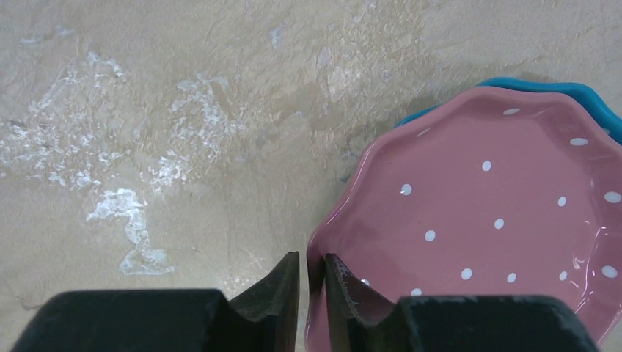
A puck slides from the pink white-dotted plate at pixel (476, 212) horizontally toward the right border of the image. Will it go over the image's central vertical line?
no
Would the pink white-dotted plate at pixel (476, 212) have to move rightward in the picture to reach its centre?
no
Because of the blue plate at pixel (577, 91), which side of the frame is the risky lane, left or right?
right
